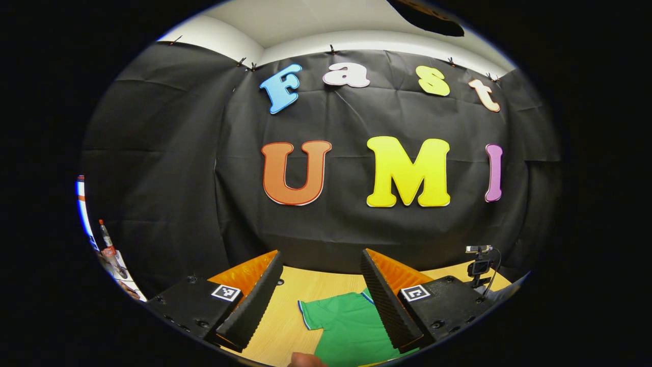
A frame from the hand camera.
<question>Estimate the camera's range to the pale wooden table located at (305, 285).
A: 48.3 centimeters B: 71.1 centimeters C: 22.3 centimeters D: 32.8 centimeters</question>
<answer>A</answer>
<question>Checking: how far is the surface at (324, 169) from my camera right now?
A: 106.9 centimeters B: 189.1 centimeters C: 60.5 centimeters</question>
<answer>C</answer>
<question>Please report the distance between the lens and the surface at (317, 81).
A: 122.7 centimeters B: 222.1 centimeters C: 67.7 centimeters D: 37.4 centimeters</question>
<answer>C</answer>
<question>Which lies at a shorter distance from the camera: the surface at (407, 262) or the surface at (353, 72)?
A: the surface at (353, 72) B: the surface at (407, 262)</question>
<answer>B</answer>
<question>How far does the camera sit from the surface at (273, 150)?
A: 108.5 centimeters B: 176.8 centimeters C: 66.6 centimeters D: 40.8 centimeters</question>
<answer>C</answer>
